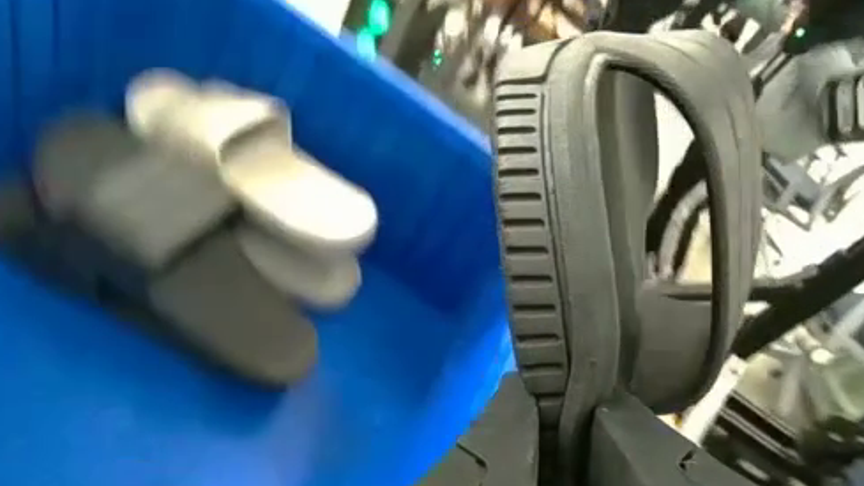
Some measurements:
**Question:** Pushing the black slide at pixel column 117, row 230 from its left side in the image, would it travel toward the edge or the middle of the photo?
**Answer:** The middle.

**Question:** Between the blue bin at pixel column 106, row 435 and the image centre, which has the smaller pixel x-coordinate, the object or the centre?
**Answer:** The object.

